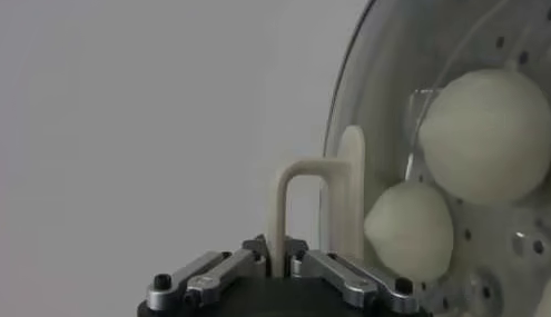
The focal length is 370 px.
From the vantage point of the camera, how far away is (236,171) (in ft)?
1.658

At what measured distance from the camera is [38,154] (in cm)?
48.1

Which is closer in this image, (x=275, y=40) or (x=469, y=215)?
(x=469, y=215)

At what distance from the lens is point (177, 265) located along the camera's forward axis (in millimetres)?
495

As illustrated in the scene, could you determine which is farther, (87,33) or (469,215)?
(87,33)

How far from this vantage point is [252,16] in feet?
1.670

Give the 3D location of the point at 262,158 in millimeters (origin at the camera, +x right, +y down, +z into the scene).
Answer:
(-19, 0, 509)

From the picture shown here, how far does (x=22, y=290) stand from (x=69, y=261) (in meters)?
0.072

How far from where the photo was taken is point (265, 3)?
20.12 inches

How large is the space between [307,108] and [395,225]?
266mm

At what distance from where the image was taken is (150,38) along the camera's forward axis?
495 millimetres

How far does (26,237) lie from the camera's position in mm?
476

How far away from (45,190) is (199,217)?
213 mm

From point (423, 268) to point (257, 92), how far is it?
0.319 metres

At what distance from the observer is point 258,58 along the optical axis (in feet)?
1.673

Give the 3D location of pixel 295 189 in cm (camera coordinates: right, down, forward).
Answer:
(2.8, 4.4, 52.0)

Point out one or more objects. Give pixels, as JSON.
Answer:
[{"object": "glass cover", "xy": [369, 69]}]
